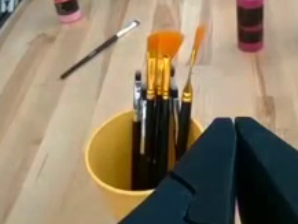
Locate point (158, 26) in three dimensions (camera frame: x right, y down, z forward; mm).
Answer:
(15, -121, 627)

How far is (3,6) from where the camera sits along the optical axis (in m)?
0.72

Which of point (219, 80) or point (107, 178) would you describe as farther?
point (219, 80)

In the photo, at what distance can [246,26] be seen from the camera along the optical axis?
0.53 metres

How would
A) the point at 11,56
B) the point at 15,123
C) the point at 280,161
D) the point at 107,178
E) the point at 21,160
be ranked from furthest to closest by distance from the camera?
the point at 11,56
the point at 15,123
the point at 21,160
the point at 107,178
the point at 280,161

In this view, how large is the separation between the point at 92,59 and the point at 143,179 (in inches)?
11.24

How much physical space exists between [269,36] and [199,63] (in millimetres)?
108

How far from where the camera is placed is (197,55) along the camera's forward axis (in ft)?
1.84

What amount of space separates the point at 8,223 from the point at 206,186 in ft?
1.21

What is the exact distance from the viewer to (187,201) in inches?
2.63

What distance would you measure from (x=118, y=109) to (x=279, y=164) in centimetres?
42.7

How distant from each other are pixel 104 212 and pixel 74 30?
0.33 metres

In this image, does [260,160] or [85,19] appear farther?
[85,19]

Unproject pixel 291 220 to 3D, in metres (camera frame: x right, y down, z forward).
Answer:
(0.021, 0.016, 0.066)

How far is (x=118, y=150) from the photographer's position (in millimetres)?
340

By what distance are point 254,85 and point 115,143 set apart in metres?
0.22

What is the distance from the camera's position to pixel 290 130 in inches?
17.26

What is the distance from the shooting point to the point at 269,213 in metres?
0.08

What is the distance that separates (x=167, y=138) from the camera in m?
0.32

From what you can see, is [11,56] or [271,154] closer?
[271,154]

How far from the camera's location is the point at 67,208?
0.41m

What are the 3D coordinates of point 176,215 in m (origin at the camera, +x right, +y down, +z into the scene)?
(0.004, 0.014, 0.063)

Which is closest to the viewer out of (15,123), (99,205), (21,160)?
(99,205)
